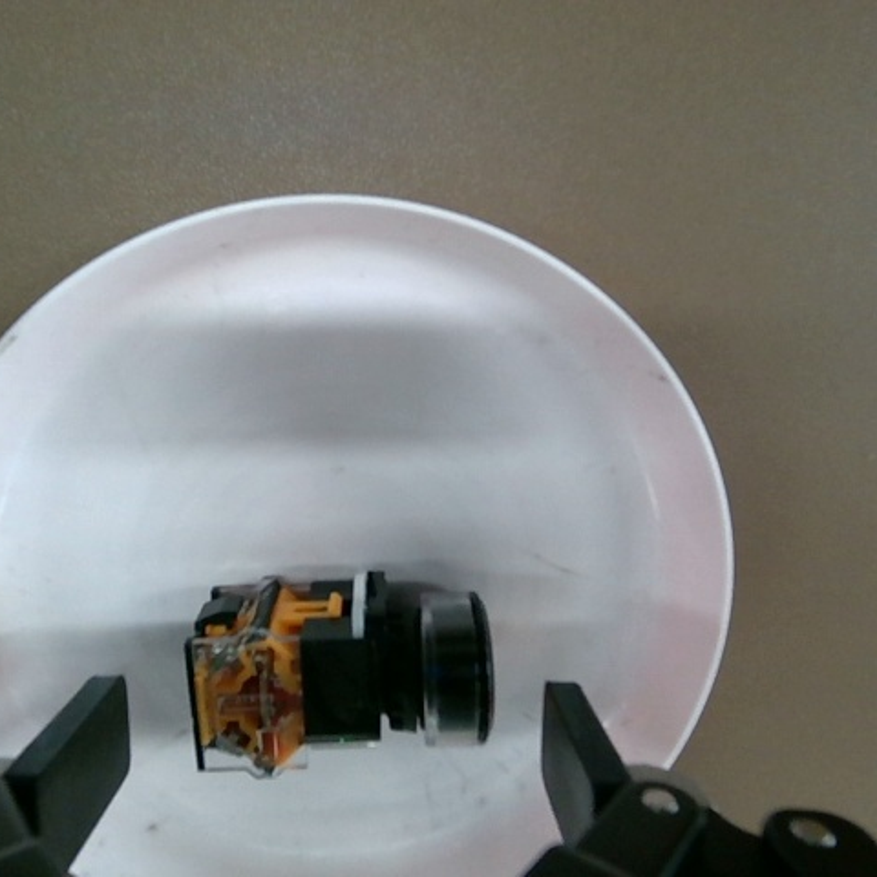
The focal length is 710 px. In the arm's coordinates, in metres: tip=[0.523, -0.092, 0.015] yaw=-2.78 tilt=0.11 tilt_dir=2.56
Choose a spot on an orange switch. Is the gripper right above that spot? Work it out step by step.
Orange switch: pixel (338, 687)
Spot straight below the gripper: (341, 699)
Error right in the picture ≈ -0.001 m
Error up in the picture ≈ 0.008 m
Picture right, in the arm's axes = (cos(yaw), sin(yaw)) = (cos(-2.78), sin(-2.78)) = (-0.935, -0.354)
Picture up, in the arm's axes = (-sin(yaw), cos(yaw)) = (0.354, -0.935)
Move = error right × picture right + error up × picture up = -0.001 × (-0.935, -0.354) + 0.008 × (0.354, -0.935) = (0.004, -0.007) m
Target = tip + move = (0.523, -0.092) + (0.004, -0.007) = (0.527, -0.099) m
Length of the move = √(0.004² + (-0.007)²) = 0.008 m
Lined up (within 0.02 m)? 0.008 < 0.02, so yes
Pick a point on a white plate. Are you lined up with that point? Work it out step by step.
White plate: pixel (313, 402)
Spot straight below the gripper: (341, 699)
Error right in the picture ≈ -0.006 m
Error up in the picture ≈ 0.067 m
Picture right, in the arm's axes = (cos(yaw), sin(yaw)) = (cos(-2.78), sin(-2.78)) = (-0.935, -0.354)
Picture up, in the arm's axes = (-sin(yaw), cos(yaw)) = (0.354, -0.935)
Move = error right × picture right + error up × picture up = -0.006 × (-0.935, -0.354) + 0.067 × (0.354, -0.935) = (0.029, -0.061) m
Target = tip + move = (0.523, -0.092) + (0.029, -0.061) = (0.552, -0.153) m
Length of the move = √(0.029² + (-0.061)²) = 0.068 m
Lined up (within 0.02 m)? 0.068 ≥ 0.02, so no
